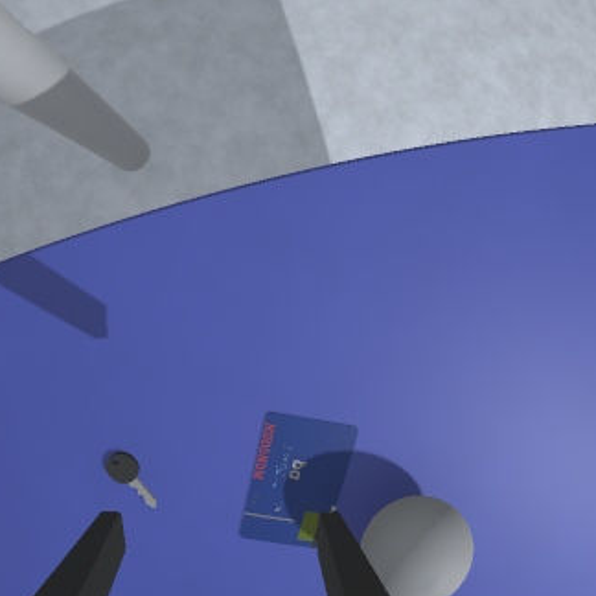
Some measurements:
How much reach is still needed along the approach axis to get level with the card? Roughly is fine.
About 107 millimeters
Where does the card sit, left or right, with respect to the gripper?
Right
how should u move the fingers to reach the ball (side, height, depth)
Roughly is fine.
Right 97 millimeters, down 48 millimeters, forward 49 millimeters
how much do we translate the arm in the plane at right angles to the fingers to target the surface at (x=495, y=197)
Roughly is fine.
Right 152 millimeters, up 135 millimeters
